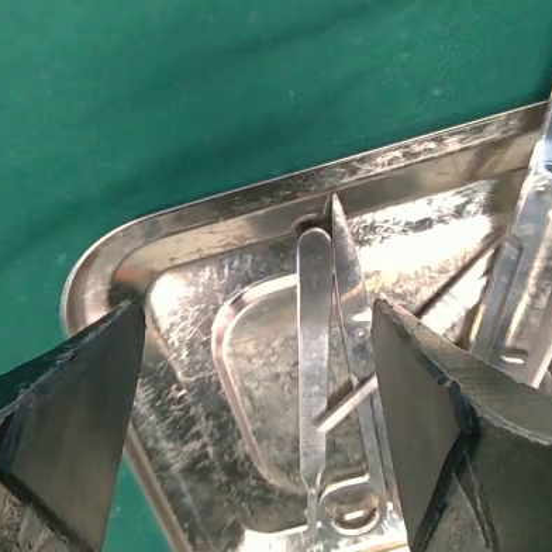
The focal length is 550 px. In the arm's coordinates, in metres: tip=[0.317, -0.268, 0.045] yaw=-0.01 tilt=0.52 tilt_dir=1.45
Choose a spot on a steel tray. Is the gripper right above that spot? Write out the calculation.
Steel tray: pixel (213, 445)
Spot straight below the gripper: (257, 271)
Error right in the picture ≈ -0.015 m
Error up in the picture ≈ -0.067 m
Picture right, in the arm's axes = (cos(yaw), sin(yaw)) = (cos(-0.01), sin(-0.01)) = (1.000, -0.010)
Picture up, in the arm's axes = (-sin(yaw), cos(yaw)) = (0.010, 1.000)
Move = error right · picture right + error up · picture up = -0.015 · (1.000, -0.010) + (-0.067) · (0.010, 1.000) = (-0.016, -0.067) m
Target = tip + move = (0.317, -0.268) + (-0.016, -0.067) = (0.301, -0.335) m
Length of the move = √((-0.016)² + (-0.067)²) = 0.069 m
Lined up (within 0.02 m)? 0.069 ≥ 0.02, so no
